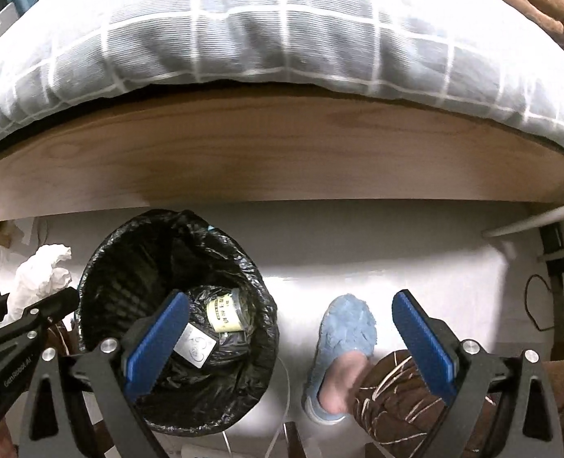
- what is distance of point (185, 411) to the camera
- Estimated at 24.4 cm.
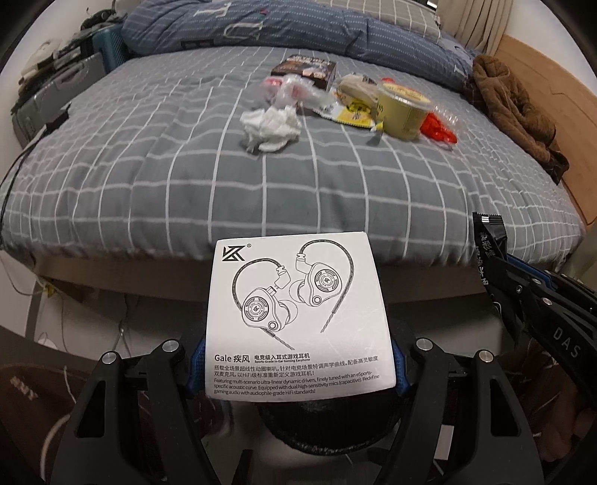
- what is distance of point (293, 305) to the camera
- Estimated at 8.4 cm.
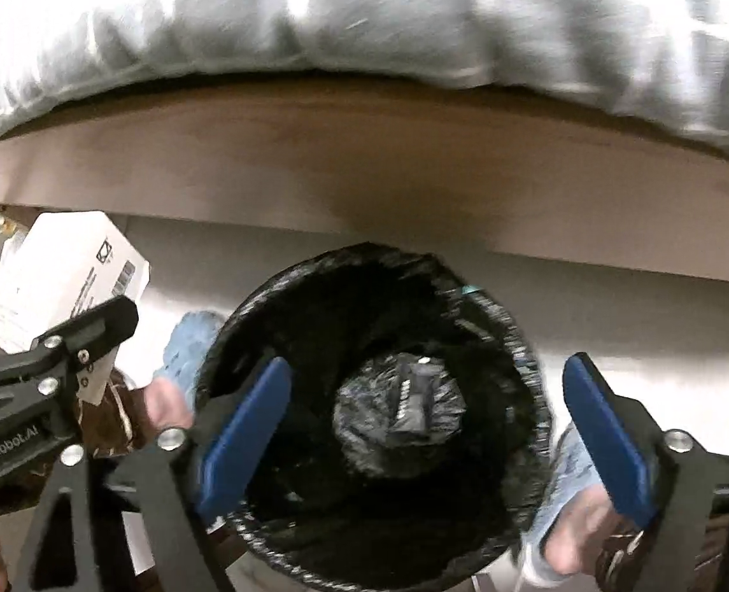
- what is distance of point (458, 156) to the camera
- Estimated at 17.1 cm.
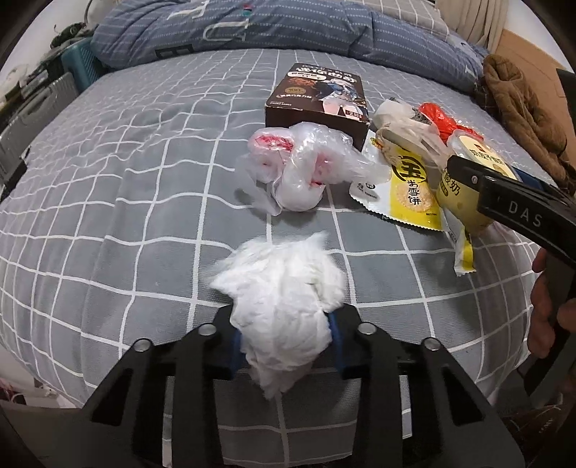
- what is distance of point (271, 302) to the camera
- Estimated at 9.0 cm.
